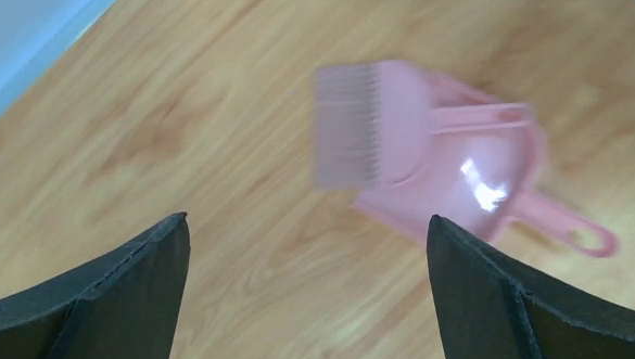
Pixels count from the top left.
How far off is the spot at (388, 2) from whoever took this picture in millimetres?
454 millimeters
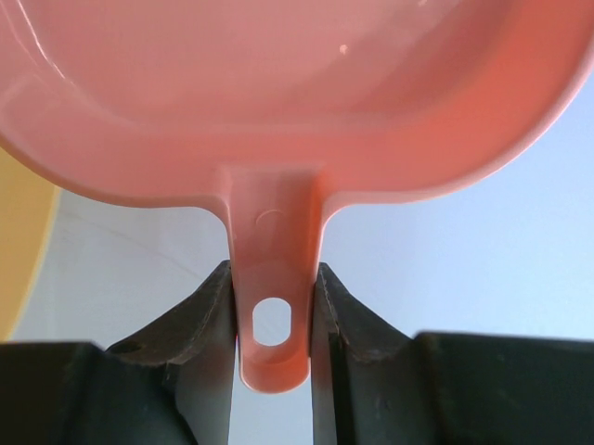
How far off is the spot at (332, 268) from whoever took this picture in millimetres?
201 millimeters
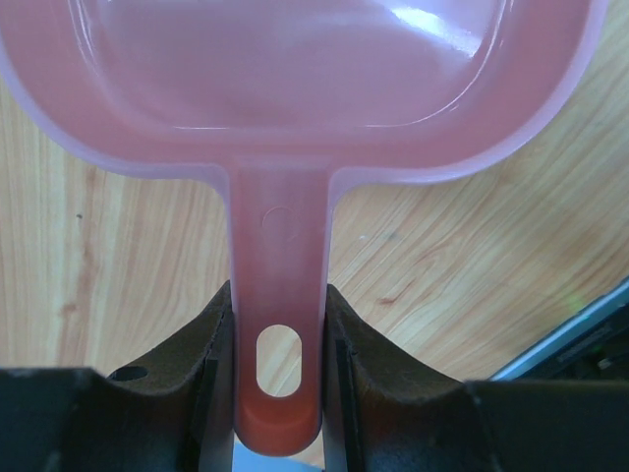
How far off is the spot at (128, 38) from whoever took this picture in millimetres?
114 millimeters
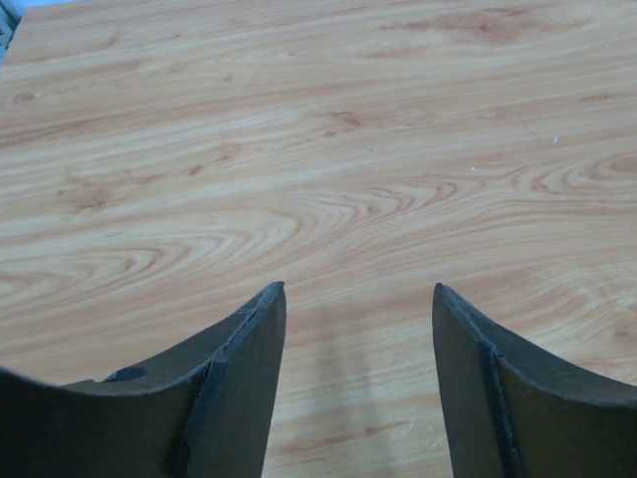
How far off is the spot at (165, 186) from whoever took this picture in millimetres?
299 millimeters
